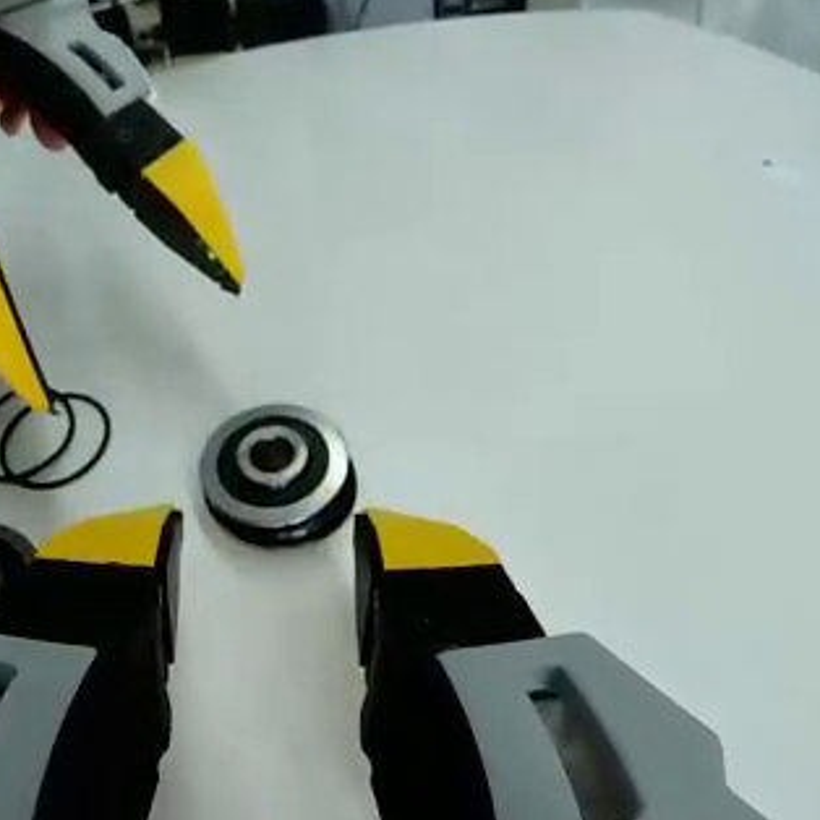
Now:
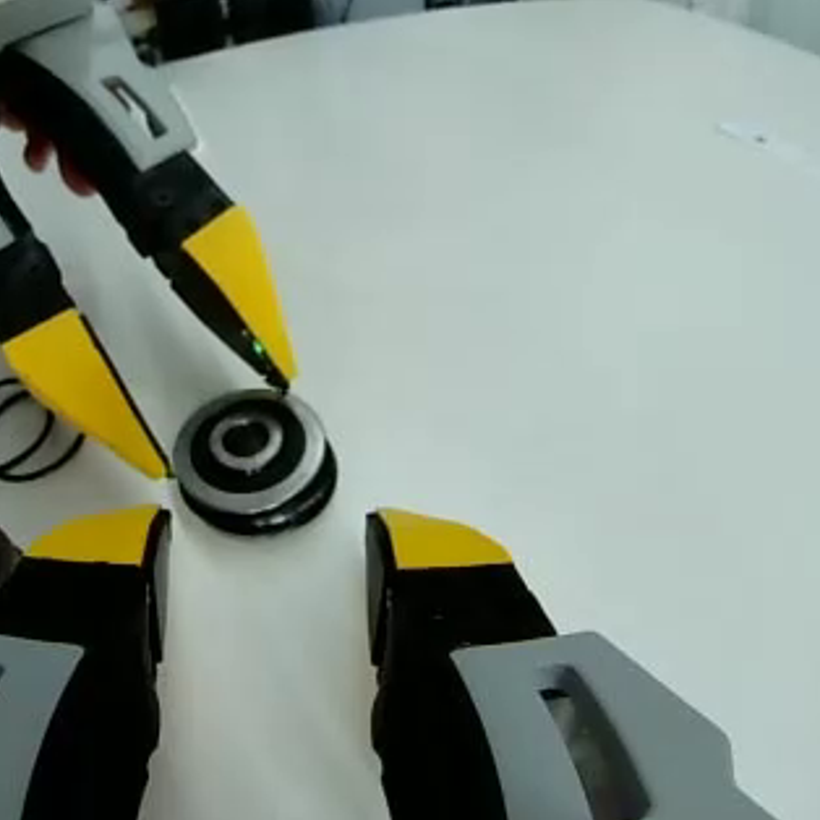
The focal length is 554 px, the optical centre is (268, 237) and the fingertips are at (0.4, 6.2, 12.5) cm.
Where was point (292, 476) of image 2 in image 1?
[316, 492]
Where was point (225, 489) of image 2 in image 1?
[251, 503]
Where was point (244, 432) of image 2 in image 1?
[270, 447]
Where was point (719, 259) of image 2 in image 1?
[721, 281]
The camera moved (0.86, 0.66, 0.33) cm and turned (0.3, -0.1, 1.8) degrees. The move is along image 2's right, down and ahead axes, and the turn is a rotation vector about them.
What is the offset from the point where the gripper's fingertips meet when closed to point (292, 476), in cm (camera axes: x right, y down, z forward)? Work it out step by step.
Match in image 1: (316, 492)
Lens distortion: too large to triangulate
Depth by eye: about 12.9 cm
Right of the camera: about 0.6 cm
Down from the camera: about 6.0 cm
Offset = (right, down, depth) - fingertips = (0.6, 6.0, 12.9) - (0.4, 6.2, 12.5) = (0.2, -0.2, 0.4) cm
Between the fingers? yes
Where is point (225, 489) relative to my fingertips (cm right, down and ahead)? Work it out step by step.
Match in image 1: (251, 503)
Lens distortion: too large to triangulate
Depth by eye: about 13.0 cm
Right of the camera: about -1.1 cm
Down from the camera: about 6.4 cm
Offset = (right, down, depth) - fingertips = (-1.1, 6.4, 13.0) - (0.4, 6.2, 12.5) = (-1.5, 0.2, 0.5) cm
Between the fingers? yes
